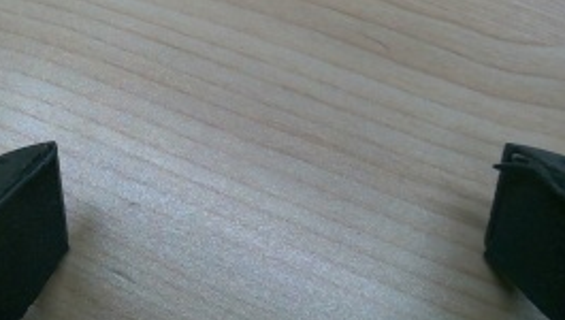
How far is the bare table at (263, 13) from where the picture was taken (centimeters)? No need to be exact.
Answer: 12 centimetres
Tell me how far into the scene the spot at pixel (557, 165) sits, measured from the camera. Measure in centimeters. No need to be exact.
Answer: 7 centimetres
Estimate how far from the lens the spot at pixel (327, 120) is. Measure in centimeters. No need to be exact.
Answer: 11 centimetres
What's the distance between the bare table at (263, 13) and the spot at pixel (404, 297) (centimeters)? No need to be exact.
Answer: 8 centimetres
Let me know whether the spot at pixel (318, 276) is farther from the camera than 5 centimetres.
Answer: yes
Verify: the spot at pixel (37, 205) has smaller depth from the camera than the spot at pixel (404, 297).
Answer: yes
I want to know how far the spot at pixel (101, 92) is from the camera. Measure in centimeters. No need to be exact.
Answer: 11 centimetres
